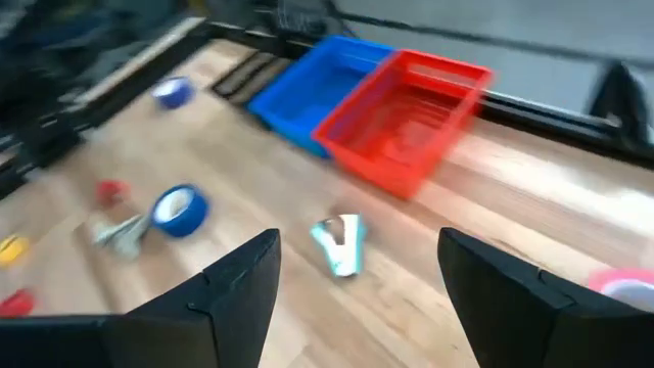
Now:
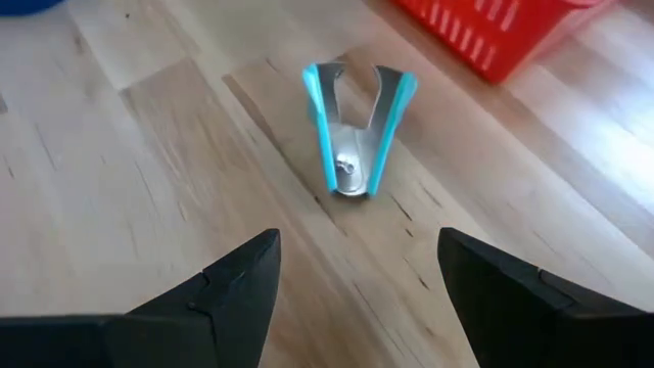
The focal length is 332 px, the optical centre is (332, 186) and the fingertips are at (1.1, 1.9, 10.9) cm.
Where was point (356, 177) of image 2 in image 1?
[346, 267]
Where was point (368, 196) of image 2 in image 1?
[356, 274]
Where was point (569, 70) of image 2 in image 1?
[443, 178]
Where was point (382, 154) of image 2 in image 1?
[355, 254]
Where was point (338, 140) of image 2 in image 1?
[334, 253]
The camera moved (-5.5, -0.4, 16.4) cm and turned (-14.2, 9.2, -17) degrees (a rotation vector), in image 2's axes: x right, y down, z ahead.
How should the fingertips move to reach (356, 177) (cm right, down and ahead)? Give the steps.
Match in image 1: (346, 267)
Lens distortion: small
Without the rotation = (346, 267) rotated by (14.2, -9.2, 17) degrees = (281, 177)
Disparity in x = 281 - 356 = -75 px
Pixels from centre = 281 - 332 = -51 px
Depth = (focal length * move right - pixels from centre * move ahead) / disparity = (332 * (-5.5) - (-51) * 16.4) / (-75) = (-1826 - (-836.4)) / (-75) = -989.6 / (-75) = 13.2 cm
Right of the camera = (x - centre x) * depth / focal length = (356 - 332) * 13.2 / 332 = 1.0 cm
Down from the camera = (y - centre y) * depth / focal length = (177 - 186) * 13.2 / 332 = -0.4 cm
From the fingertips = (right, down, depth) - fingertips = (1.0, -0.4, 13.2) - (1.1, 1.9, 10.9) = (-0.1, -2.3, 2.3) cm
Between the fingers? no
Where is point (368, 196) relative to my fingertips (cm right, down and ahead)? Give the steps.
Match in image 1: (356, 274)
Lens distortion: small
Without the rotation = (356, 274) rotated by (14.2, -9.2, 17) degrees = (289, 186)
Disparity in x = 289 - 368 = -79 px
Pixels from centre = 289 - 332 = -43 px
Depth = (focal length * move right - pixels from centre * move ahead) / disparity = (332 * (-5.5) - (-43) * 16.4) / (-79) = (-1826 - (-705.2)) / (-79) = -1120.8 / (-79) = 14.2 cm
Right of the camera = (x - centre x) * depth / focal length = (368 - 332) * 14.2 / 332 = 1.5 cm
Down from the camera = (y - centre y) * depth / focal length = (196 - 186) * 14.2 / 332 = 0.4 cm
From the fingertips = (right, down, depth) - fingertips = (1.5, 0.4, 14.2) - (1.1, 1.9, 10.9) = (0.4, -1.5, 3.3) cm
Between the fingers? no
